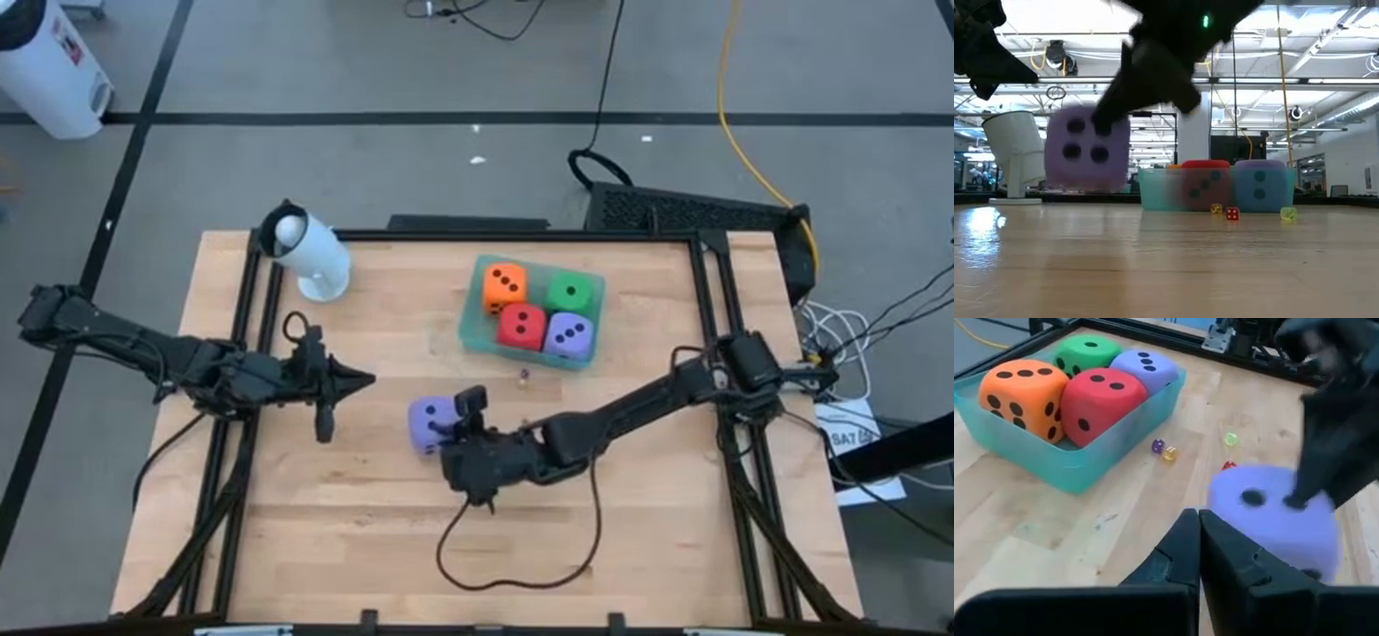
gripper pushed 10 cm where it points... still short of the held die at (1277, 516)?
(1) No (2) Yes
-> 1
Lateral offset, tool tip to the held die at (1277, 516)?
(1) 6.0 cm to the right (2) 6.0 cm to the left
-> 1
